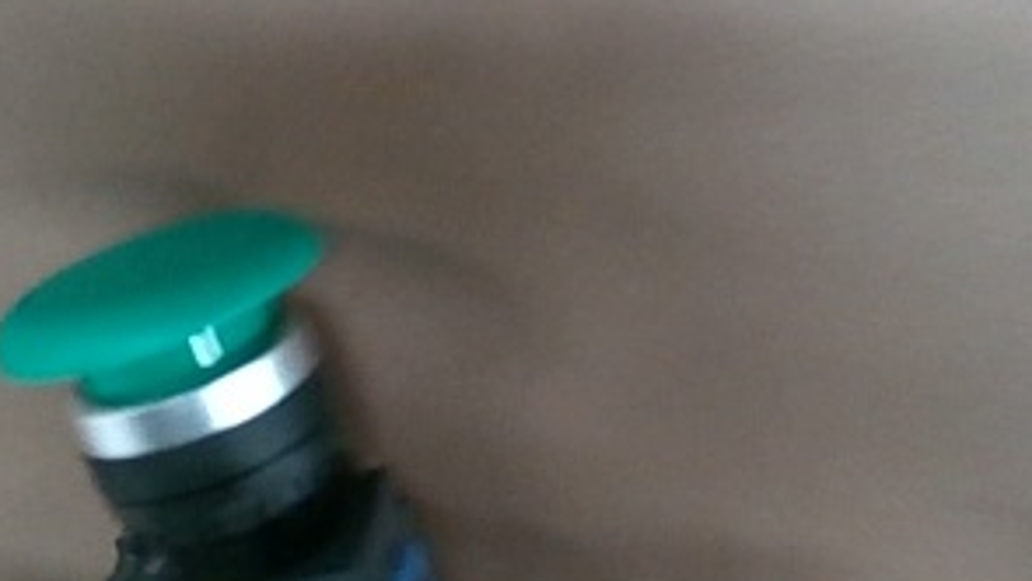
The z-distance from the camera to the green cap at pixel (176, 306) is 15 cm.
